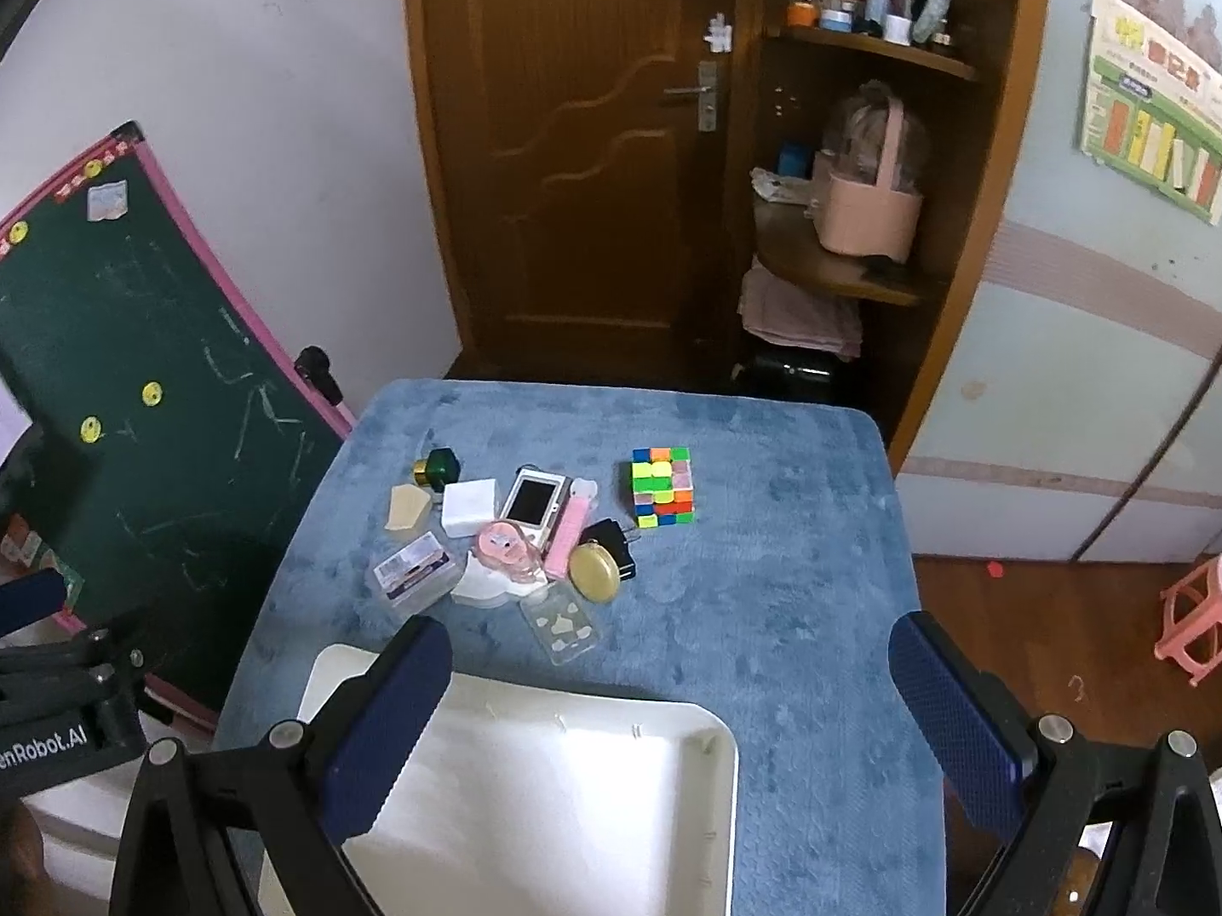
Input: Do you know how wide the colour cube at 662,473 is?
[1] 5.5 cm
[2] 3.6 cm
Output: [1] 5.5 cm
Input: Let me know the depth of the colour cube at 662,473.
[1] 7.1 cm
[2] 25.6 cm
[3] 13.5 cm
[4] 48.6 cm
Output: [4] 48.6 cm
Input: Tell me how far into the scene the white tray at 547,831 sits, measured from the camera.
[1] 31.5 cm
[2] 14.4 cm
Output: [1] 31.5 cm
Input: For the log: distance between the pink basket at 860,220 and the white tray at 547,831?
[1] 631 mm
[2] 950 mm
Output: [2] 950 mm
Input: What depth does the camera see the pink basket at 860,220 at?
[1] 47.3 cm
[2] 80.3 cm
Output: [2] 80.3 cm
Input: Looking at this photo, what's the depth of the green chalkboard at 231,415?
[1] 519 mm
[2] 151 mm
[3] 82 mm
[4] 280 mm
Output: [1] 519 mm
